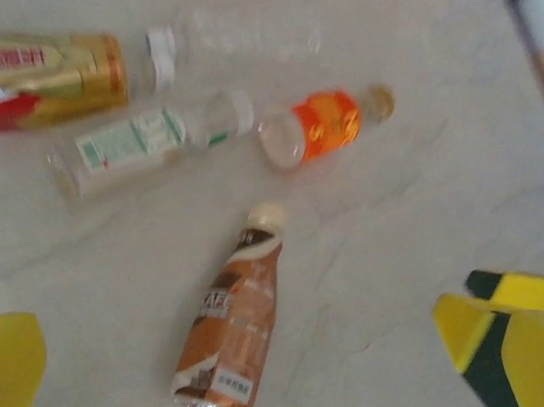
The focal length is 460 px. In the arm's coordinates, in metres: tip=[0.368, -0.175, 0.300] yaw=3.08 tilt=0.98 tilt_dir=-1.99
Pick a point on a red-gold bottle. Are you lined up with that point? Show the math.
Red-gold bottle: at (14, 83)
Spot straight below the gripper: (88, 365)
Gap right in the image ≈ -0.079 m
Gap up in the image ≈ 0.165 m
Image right, in the arm's axes = (cos(yaw), sin(yaw)) = (cos(3.08), sin(3.08)) = (-0.998, 0.062)
Image up, in the arm's axes = (-sin(yaw), cos(yaw)) = (-0.062, -0.998)
Move = gap right * image right + gap up * image up = -0.079 * (-0.998, 0.062) + 0.165 * (-0.062, -0.998) = (0.069, -0.170) m
Goal = tip + move = (0.368, -0.175) + (0.069, -0.170) = (0.437, -0.345) m
Distance to move = sqrt(0.069^2 + (-0.170)^2) = 0.183 m
Lined up (within 0.02 m)? 0.183 >= 0.02, so no
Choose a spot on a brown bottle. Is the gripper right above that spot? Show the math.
Brown bottle: at (234, 319)
Spot straight below the gripper: (88, 365)
Gap right in the image ≈ 0.084 m
Gap up in the image ≈ 0.027 m
Image right, in the arm's axes = (cos(yaw), sin(yaw)) = (cos(3.08), sin(3.08)) = (-0.998, 0.062)
Image up, in the arm's axes = (-sin(yaw), cos(yaw)) = (-0.062, -0.998)
Move = gap right * image right + gap up * image up = 0.084 * (-0.998, 0.062) + 0.027 * (-0.062, -0.998) = (-0.086, -0.022) m
Goal = tip + move = (0.368, -0.175) + (-0.086, -0.022) = (0.282, -0.197) m
Distance to move = sqrt((-0.086)^2 + (-0.022)^2) = 0.089 m
Lined up (within 0.02 m)? 0.089 >= 0.02, so no
